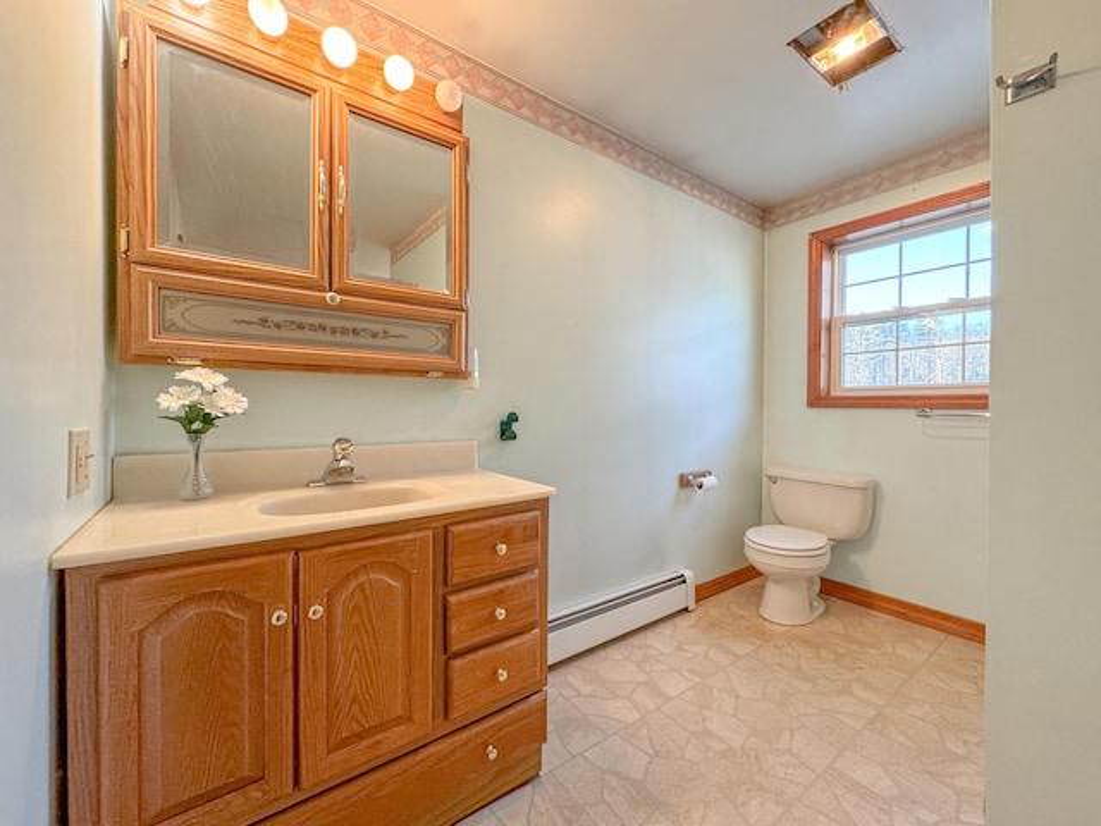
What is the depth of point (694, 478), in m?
2.412
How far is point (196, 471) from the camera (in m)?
1.131
